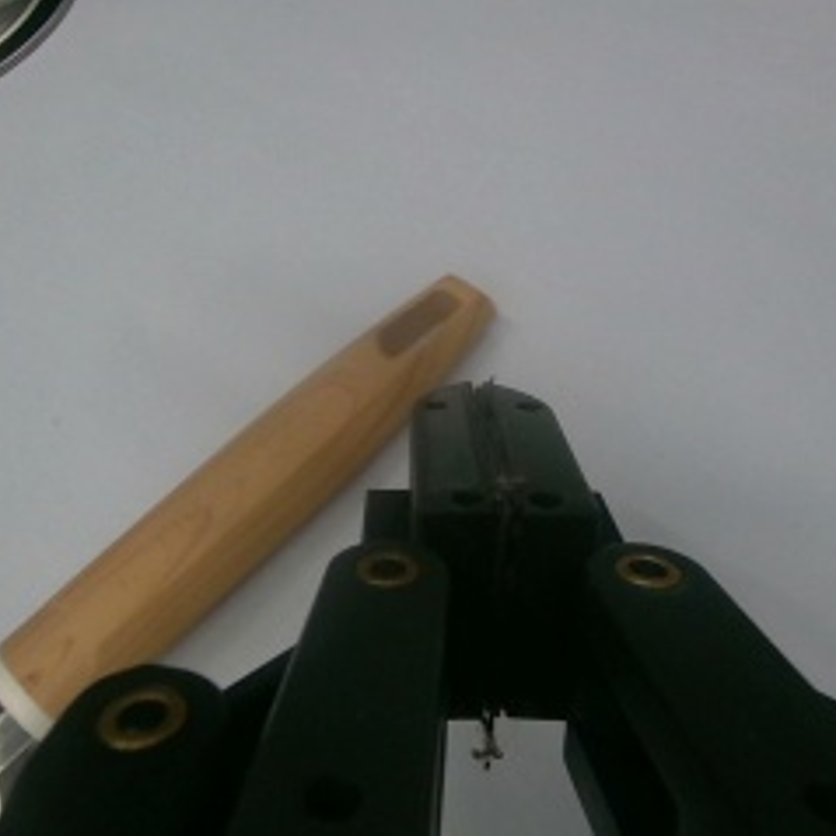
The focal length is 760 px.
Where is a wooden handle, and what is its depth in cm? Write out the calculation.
Pixel: (201, 540)
Endpoints: (10, 711), (477, 294)
Span in pixels = √((477 − 10)² + (711 − 294)²) = 626 px
Real span ≈ 12.0 cm
Depth = focal length × real span ÷ span in pixels = 760 × 12.0 ÷ 626 = 14.6 cm
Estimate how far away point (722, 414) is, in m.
0.17
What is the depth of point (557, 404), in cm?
17.0
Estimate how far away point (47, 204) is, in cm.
20.8
